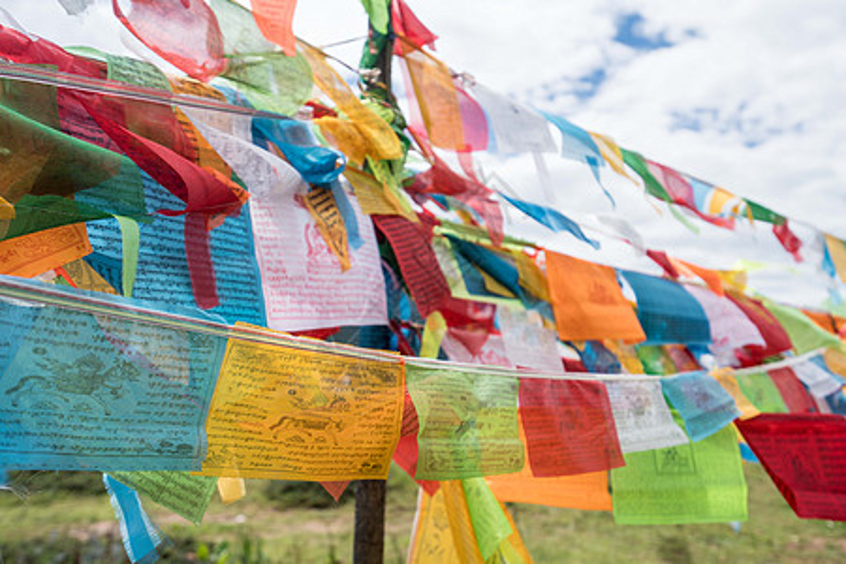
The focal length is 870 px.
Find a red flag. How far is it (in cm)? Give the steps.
Pixel: (568, 427)
Opposite edges: (525, 380), (606, 469)
Size in the image = √((606 − 525)² + (469 − 380)²) = 120 px
True size ≈ 27.3 cm
Distance from the camera = focal length × true size ÷ size in the image = 870 × 27.3 ÷ 120 = 197.9 cm
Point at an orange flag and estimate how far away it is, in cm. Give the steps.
Pixel: (435, 98)
Opposite edges: (408, 44), (455, 149)
Size in the image = √((455 − 408)² + (149 − 44)²) = 115 px
True size ≈ 30.6 cm
Distance from the camera = focal length × true size ÷ size in the image = 870 × 30.6 ÷ 115 = 231.5 cm
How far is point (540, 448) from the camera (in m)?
1.928
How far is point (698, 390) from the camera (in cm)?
236.3
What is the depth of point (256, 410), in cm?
143.0
